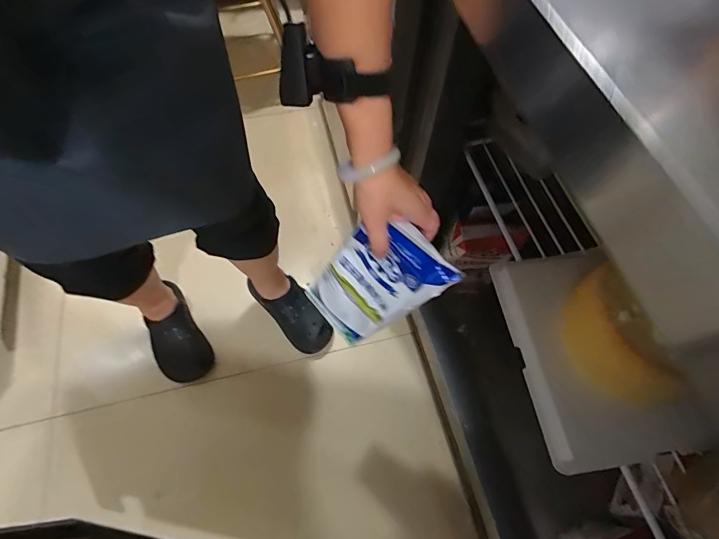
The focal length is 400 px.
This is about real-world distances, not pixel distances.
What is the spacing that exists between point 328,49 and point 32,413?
981 mm

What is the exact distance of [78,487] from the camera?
79.8cm

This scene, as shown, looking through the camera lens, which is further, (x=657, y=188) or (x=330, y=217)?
(x=330, y=217)

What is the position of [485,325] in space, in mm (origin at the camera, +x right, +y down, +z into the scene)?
(238, 105, 761)

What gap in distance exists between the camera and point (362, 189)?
0.401 metres

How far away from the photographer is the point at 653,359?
367 mm

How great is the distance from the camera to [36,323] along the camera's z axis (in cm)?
93.0

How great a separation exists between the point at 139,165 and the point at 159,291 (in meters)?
0.481

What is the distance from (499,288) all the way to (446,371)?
0.272 meters

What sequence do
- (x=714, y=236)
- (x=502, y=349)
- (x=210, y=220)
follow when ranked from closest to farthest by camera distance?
(x=714, y=236), (x=210, y=220), (x=502, y=349)

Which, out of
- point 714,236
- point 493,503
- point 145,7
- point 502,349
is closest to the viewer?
point 714,236

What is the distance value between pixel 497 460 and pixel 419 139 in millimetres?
520

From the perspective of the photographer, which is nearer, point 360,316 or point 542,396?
point 542,396

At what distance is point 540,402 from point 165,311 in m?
0.775

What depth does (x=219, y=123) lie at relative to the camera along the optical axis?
49.6 centimetres

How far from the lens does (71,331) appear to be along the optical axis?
3.386 feet

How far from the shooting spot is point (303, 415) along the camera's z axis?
0.918 m

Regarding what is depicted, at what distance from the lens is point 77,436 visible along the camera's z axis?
846 millimetres

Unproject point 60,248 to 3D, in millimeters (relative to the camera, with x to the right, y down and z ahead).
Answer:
(-346, -24, 466)

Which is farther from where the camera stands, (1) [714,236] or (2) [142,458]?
(2) [142,458]

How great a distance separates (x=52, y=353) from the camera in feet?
3.026

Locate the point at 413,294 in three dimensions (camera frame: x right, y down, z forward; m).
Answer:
(0.059, 0.028, 0.440)

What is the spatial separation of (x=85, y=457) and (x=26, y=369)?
0.249 metres
